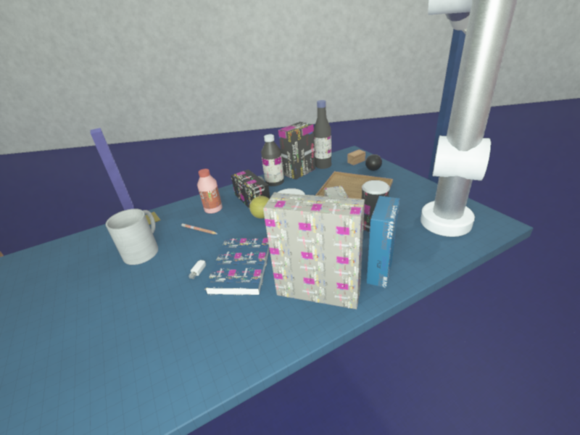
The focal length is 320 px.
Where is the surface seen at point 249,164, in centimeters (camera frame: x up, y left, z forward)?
(47.4, 36.9, 289.9)

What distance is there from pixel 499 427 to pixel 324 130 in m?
1.118

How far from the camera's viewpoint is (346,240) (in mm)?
547

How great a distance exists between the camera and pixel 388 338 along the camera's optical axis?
133.2cm

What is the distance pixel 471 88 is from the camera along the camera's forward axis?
2.067 feet

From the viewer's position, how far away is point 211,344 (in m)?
0.598

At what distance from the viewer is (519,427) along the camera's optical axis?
40.48 inches

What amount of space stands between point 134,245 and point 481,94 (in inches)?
32.57

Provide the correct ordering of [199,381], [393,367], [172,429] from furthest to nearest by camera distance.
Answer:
[393,367] > [199,381] > [172,429]

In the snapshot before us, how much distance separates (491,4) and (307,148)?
631 mm

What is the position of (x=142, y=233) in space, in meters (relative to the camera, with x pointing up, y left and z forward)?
(-0.040, 0.361, 0.786)

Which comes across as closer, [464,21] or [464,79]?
[464,79]

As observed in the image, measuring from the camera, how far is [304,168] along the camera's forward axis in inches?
44.26

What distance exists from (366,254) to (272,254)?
0.853ft

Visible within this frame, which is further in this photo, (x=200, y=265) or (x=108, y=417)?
(x=200, y=265)

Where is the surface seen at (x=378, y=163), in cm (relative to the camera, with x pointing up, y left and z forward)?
(18.2, -29.7, 108.3)

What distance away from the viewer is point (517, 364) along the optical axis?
119.6 cm

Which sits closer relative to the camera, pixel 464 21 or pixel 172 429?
pixel 172 429

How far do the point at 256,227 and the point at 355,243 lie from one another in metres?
0.410

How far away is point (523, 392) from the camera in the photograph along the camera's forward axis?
1113mm

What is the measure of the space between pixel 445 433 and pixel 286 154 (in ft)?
3.419

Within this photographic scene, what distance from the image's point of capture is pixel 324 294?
0.639 metres

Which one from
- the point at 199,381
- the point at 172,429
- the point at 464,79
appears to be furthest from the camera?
the point at 464,79
